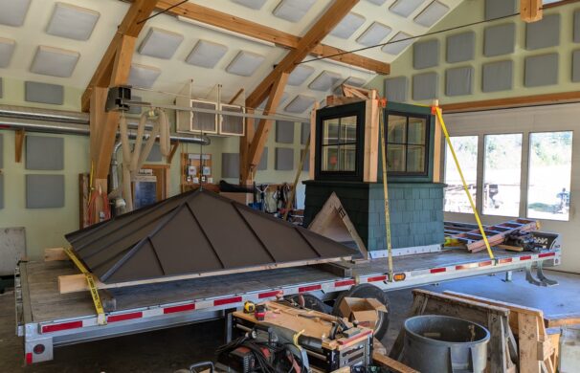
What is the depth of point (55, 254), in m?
4.793
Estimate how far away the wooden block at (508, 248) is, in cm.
616.8
